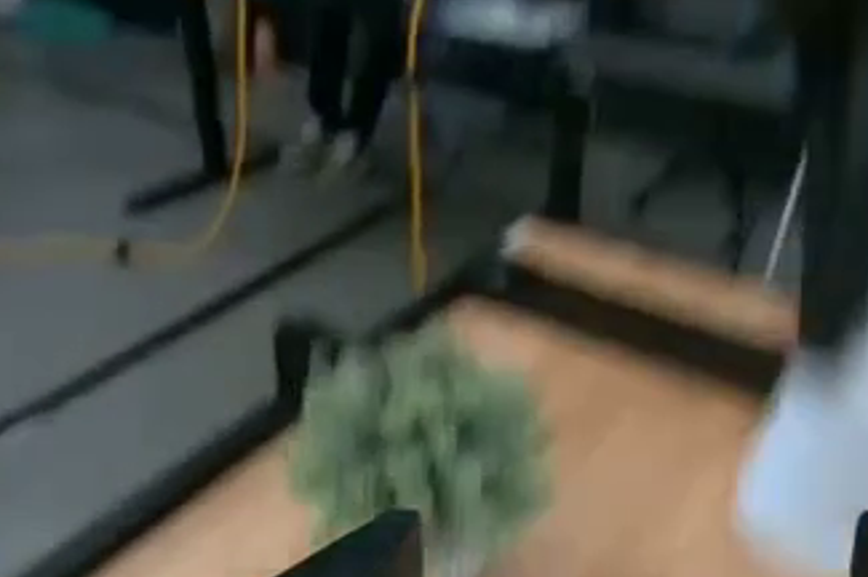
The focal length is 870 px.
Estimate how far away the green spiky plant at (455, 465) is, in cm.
47.9
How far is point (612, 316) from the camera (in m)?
0.789
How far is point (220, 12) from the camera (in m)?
3.476
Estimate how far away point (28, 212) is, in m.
2.953
